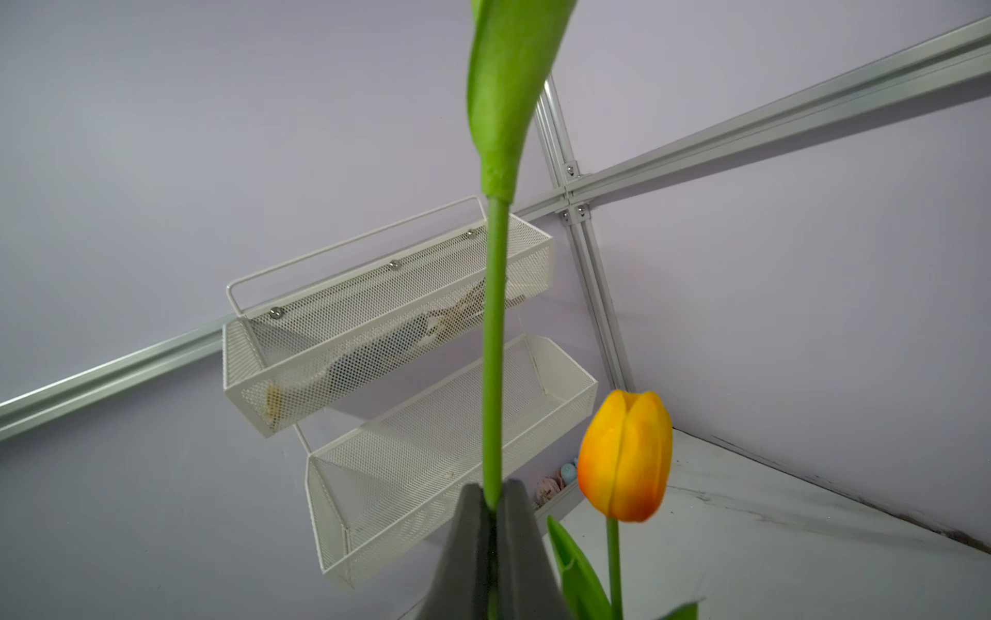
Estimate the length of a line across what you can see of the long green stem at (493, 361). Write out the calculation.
Actual size ≈ 6.8 cm
Edge pixels: (489, 509), (498, 199)
Apparent size = √((498 − 489)² + (509 − 199)²) = 310 px
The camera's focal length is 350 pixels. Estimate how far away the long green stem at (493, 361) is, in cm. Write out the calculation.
Depth = focal length × actual size ÷ apparent size = 350 × 6.8 ÷ 310 = 7.7 cm
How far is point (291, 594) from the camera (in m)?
0.432
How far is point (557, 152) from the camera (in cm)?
55.1
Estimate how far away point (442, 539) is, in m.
0.513
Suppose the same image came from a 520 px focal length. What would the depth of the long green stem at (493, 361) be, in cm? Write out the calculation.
Depth = focal length × actual size ÷ apparent size = 520 × 6.8 ÷ 310 = 11.4 cm
